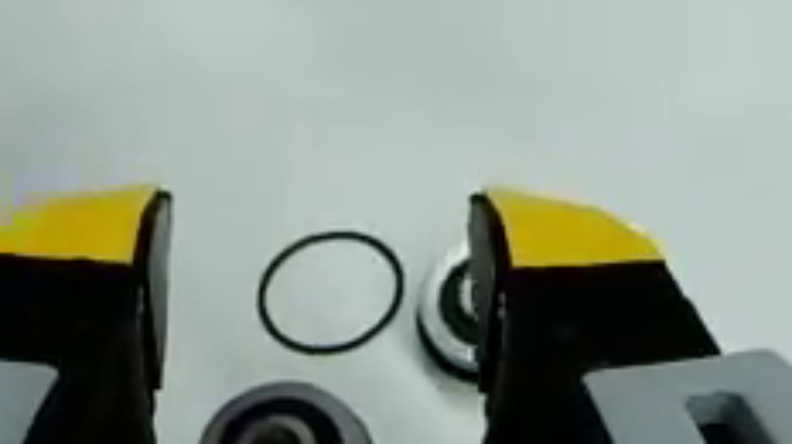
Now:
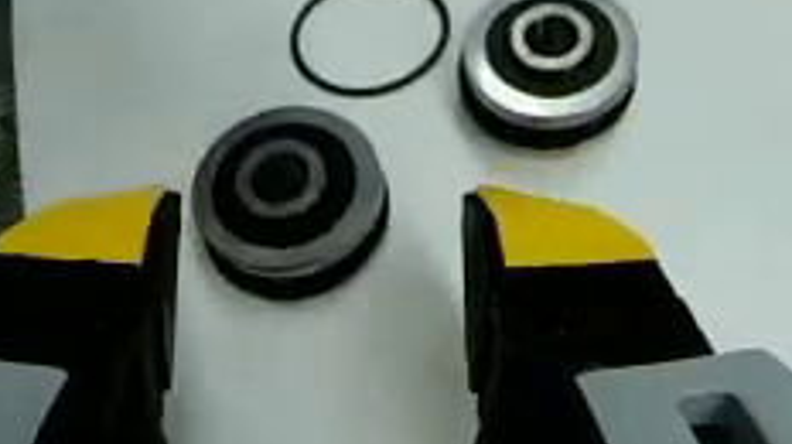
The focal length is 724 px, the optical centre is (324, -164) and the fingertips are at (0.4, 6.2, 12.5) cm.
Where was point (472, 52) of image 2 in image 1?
[428, 308]
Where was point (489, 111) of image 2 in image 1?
[452, 362]
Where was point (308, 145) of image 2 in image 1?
[296, 418]
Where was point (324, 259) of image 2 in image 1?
out of view
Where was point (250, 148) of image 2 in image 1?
[245, 425]
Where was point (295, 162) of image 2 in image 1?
[287, 435]
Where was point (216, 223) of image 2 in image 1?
out of view
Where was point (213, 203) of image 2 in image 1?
out of view
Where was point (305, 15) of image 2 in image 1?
[268, 278]
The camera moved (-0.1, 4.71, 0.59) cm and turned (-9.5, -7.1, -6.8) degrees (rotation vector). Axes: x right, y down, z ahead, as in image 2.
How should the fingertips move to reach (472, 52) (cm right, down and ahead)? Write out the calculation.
Match in image 1: (428, 308)
Lens distortion: too large to triangulate
Depth by eye ≈ 16.0 cm
Right of the camera ≈ 3.4 cm
Down from the camera ≈ 5.0 cm
Offset = (right, down, depth) − fingertips = (3.4, 5.0, 16.0) − (0.4, 6.2, 12.5) = (3.0, -1.2, 3.5) cm
Between the fingers? no
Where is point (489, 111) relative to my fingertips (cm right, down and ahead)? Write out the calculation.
Match in image 1: (452, 362)
Lens distortion: too large to triangulate
Depth by eye ≈ 15.2 cm
Right of the camera ≈ 3.7 cm
Down from the camera ≈ 6.2 cm
Offset = (right, down, depth) − fingertips = (3.7, 6.2, 15.2) − (0.4, 6.2, 12.5) = (3.3, 0.0, 2.7) cm
Between the fingers? no
